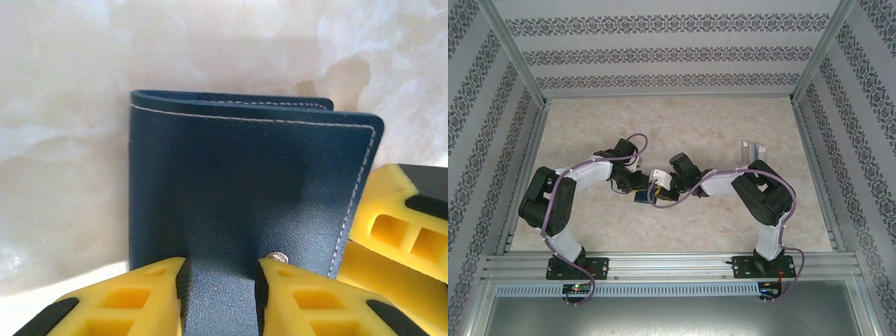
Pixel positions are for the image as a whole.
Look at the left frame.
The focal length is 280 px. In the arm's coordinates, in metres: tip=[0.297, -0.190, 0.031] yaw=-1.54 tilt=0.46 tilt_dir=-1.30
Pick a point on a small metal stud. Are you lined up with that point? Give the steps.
Small metal stud: at (279, 257)
Where the gripper would land: (221, 270)
Gap right in the image ~ 0.017 m
Gap up in the image ~ 0.005 m
Image right, in the arm's axes = (cos(yaw), sin(yaw)) = (cos(-1.54), sin(-1.54)) = (0.031, -1.000)
Image up, in the arm's axes = (-sin(yaw), cos(yaw)) = (1.000, 0.031)
Move = gap right * image right + gap up * image up = 0.017 * (0.031, -1.000) + 0.005 * (1.000, 0.031) = (0.006, -0.017) m
Goal = tip + move = (0.297, -0.190) + (0.006, -0.017) = (0.303, -0.207) m
Length of the move = sqrt(0.006**2 + (-0.017)**2) = 0.018 m
Lined up (within 0.02 m)? 0.018 < 0.02, so yes
